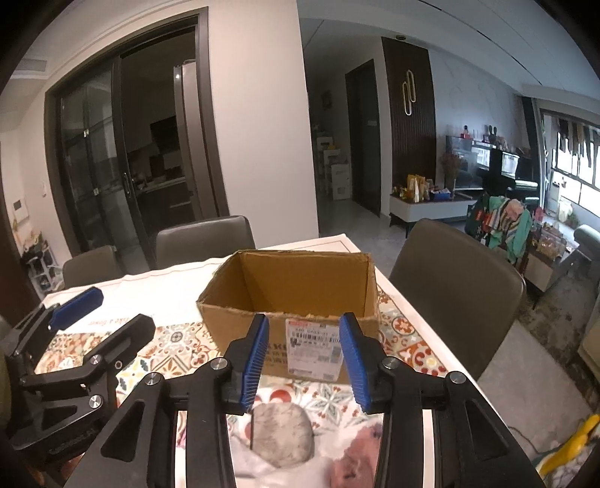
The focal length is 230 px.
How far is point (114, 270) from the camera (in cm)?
68.1
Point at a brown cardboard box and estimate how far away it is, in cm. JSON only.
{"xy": [303, 290], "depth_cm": 41.0}
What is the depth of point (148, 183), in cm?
302.3
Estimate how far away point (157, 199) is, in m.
2.96
